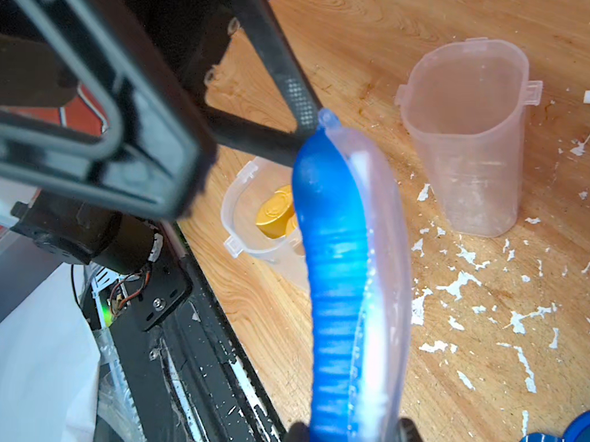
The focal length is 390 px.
(1) How far away does the held toothbrush located at [339, 275] sit from the point where this was shot?
A) 171 millimeters B) 86 millimeters
Solution: B
(2) How far away does the spot at [508, 165] sit from the point where this was shot?
A) 441 millimeters B) 240 millimeters C) 130 millimeters
Solution: B
(3) How far away does the spot at [384, 399] sit from the point where this was shot?
A) 81 millimeters B) 51 millimeters
Solution: A
(4) How far away does the spot at [579, 426] sit from the point where this was shot?
A) 340 millimeters B) 224 millimeters
Solution: B
(5) How far away does the spot at [583, 383] sit from the point where this was shot?
A) 239 millimeters B) 75 millimeters C) 42 millimeters D) 134 millimeters
Solution: A
(6) How far away does the empty cup located at [464, 138] sit from the point where this was shot?
A) 386 millimeters B) 213 millimeters
Solution: B
(7) Determine the distance from the empty cup located at [464, 138] to the spot at [508, 165].
A) 96 millimeters B) 28 millimeters C) 15 millimeters D) 52 millimeters
Solution: D
